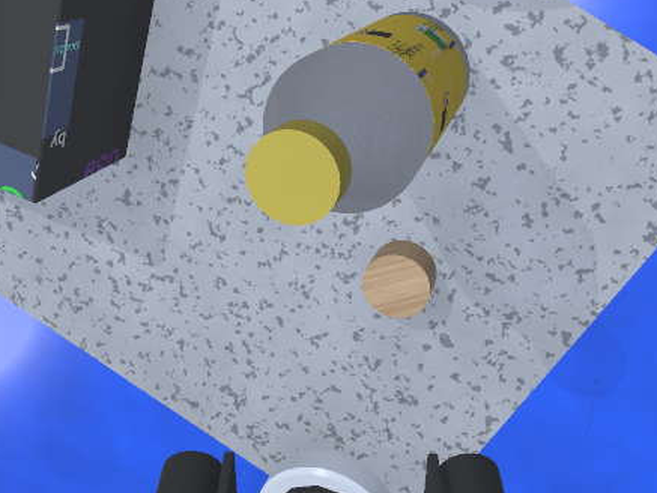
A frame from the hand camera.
1. Tell me the distance from the viewpoint to the cylinder near (399, 278). I need it in cm.
The cylinder near (399, 278) sits about 41.1 centimetres away.
2. Tell me the distance from the viewpoint to the bottle near (357, 119). I need it in cm.
The bottle near (357, 119) sits about 24.9 centimetres away.
3. Tell me the distance from the viewpoint to the box near (14, 38). I need it in cm.
The box near (14, 38) sits about 34.8 centimetres away.
